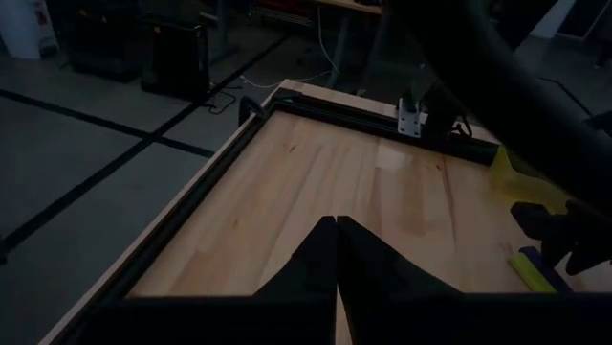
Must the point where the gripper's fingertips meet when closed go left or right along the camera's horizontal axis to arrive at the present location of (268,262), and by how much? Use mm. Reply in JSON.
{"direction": "left", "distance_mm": 62}

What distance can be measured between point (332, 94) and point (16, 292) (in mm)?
1335

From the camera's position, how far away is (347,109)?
73.2 centimetres

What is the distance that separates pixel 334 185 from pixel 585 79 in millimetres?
5225

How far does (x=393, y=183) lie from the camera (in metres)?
0.567

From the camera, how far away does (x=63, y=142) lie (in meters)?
1.793

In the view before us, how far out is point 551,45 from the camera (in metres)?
5.147

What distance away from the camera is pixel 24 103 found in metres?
2.047

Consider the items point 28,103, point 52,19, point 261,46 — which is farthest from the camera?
point 261,46

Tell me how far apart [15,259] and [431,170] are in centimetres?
156.9

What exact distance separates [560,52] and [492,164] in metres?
6.052

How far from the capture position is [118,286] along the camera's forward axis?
33.6cm

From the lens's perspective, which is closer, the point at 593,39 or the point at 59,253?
the point at 59,253

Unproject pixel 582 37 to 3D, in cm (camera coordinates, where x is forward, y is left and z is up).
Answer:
(474.6, -425.2, 212.2)

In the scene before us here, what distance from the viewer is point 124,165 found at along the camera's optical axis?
67.66 inches

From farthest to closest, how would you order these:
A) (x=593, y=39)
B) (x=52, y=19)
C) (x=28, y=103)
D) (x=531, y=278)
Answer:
(x=593, y=39), (x=52, y=19), (x=28, y=103), (x=531, y=278)

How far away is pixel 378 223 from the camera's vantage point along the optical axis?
483 mm

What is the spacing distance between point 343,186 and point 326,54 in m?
2.851

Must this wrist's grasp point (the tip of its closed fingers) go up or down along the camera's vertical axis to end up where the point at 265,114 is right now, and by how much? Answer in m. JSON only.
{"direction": "up", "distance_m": 0.149}

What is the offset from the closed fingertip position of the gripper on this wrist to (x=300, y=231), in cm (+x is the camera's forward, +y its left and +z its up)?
(33.9, 2.1, -6.2)

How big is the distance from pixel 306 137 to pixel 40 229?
4.548ft

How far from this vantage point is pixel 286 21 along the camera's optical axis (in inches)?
148.09

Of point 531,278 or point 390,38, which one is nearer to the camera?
point 531,278

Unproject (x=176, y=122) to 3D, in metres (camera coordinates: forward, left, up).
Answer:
(2.115, 0.902, 0.363)

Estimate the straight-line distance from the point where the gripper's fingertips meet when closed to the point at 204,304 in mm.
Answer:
78

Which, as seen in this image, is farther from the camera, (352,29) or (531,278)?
(352,29)

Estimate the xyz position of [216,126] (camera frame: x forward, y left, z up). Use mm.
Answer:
(2140, 633, 334)
